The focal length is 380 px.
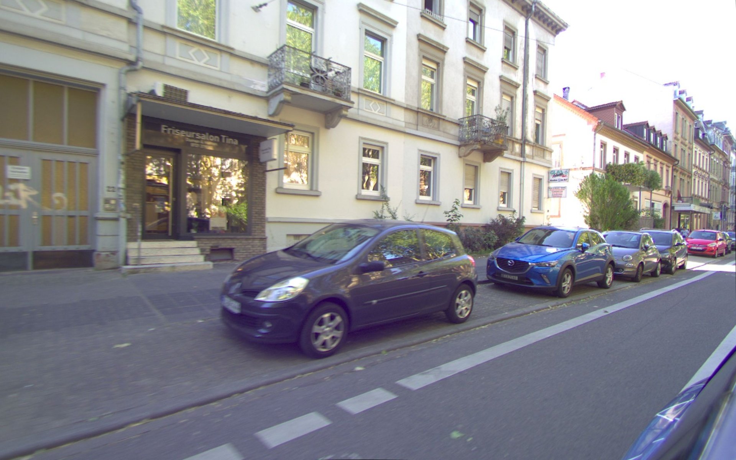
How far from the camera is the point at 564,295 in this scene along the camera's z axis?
828cm

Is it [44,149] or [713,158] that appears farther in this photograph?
[713,158]

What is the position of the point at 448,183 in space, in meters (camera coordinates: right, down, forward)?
(3.51, -1.70, 15.70)

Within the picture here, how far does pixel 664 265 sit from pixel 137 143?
16.0 metres

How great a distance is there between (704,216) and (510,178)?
49236 mm

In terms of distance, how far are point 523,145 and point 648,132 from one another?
23.0 meters

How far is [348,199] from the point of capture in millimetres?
12436

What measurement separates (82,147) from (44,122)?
75 cm

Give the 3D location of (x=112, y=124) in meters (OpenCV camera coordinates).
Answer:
(-5.33, -2.08, 8.08)

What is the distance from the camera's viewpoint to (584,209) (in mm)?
26028

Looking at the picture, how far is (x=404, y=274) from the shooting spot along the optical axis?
16.3ft

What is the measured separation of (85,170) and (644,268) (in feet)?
49.8

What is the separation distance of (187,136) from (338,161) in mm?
4526

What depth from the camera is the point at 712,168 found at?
52053 mm

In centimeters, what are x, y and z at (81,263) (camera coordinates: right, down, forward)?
(-595, 77, 804)

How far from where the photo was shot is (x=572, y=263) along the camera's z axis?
8.40 meters

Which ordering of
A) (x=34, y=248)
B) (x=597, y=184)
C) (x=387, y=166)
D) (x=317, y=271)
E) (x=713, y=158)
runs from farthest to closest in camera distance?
(x=713, y=158) > (x=597, y=184) > (x=387, y=166) > (x=34, y=248) > (x=317, y=271)

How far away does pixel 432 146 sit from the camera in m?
15.0

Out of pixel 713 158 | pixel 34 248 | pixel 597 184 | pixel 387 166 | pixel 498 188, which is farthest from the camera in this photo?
pixel 713 158

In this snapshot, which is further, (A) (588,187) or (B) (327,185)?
(A) (588,187)

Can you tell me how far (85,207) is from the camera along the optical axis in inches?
317

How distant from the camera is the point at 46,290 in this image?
6.07m

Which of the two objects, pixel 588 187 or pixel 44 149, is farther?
pixel 588 187
